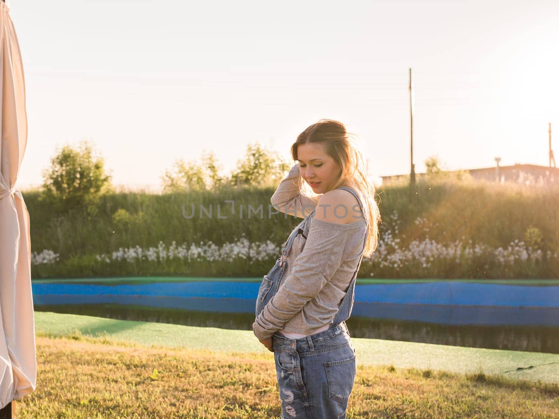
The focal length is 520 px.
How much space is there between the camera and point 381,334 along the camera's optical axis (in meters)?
5.77

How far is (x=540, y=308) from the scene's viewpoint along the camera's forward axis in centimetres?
738

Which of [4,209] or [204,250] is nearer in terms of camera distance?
[4,209]

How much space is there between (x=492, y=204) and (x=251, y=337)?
6.78 m

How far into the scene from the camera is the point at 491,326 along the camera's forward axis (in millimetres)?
6184

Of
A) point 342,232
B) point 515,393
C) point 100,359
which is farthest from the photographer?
point 100,359

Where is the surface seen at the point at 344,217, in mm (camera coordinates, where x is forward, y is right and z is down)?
(1520, 188, 25)

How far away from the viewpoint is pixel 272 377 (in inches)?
138

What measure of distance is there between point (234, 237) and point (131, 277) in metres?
2.18

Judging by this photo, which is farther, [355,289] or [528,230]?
[528,230]

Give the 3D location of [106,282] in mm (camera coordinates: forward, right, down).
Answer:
(9514, -3193, 1335)

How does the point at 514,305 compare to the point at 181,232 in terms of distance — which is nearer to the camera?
the point at 514,305

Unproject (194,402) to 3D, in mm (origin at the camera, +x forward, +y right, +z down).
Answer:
(3096, -505, 1155)

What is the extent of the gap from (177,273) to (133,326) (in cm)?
457

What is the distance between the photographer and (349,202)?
1.52 metres

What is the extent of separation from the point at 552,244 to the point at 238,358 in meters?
7.52

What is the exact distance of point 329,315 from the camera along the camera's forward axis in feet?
5.33

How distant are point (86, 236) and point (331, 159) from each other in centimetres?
1139

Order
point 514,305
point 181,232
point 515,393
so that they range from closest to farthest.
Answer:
point 515,393, point 514,305, point 181,232

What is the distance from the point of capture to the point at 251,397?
10.4ft

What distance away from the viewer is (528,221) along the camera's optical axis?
9.91 meters

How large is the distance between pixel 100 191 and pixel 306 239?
39.5 ft

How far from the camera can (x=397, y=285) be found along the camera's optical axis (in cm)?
812
